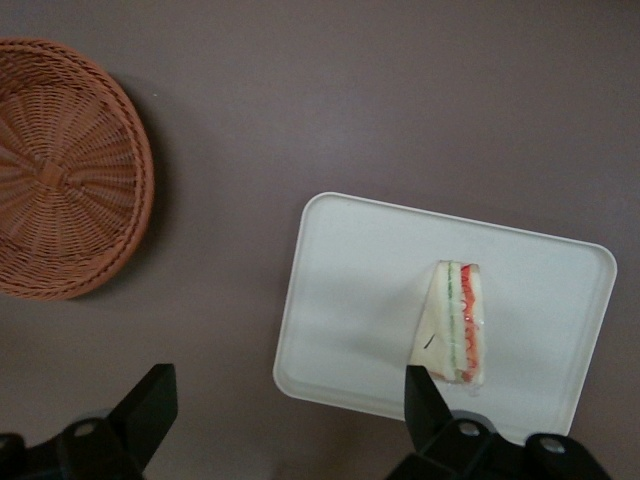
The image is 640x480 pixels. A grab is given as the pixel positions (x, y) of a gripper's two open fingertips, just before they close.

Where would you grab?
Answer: [[422, 327], [486, 329]]

